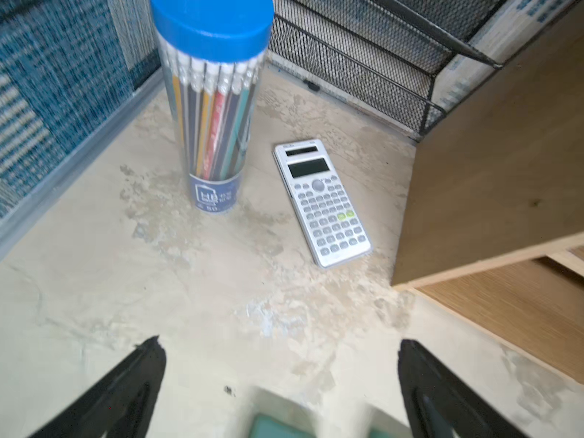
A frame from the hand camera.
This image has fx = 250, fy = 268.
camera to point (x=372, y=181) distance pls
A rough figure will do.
~38 cm.
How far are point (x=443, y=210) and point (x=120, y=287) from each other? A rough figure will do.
~36 cm.
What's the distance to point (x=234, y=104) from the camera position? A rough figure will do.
~15 cm.
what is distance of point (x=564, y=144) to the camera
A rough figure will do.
~19 cm.
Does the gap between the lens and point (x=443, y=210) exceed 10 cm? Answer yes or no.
Yes.
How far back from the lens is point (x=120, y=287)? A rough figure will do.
~24 cm.
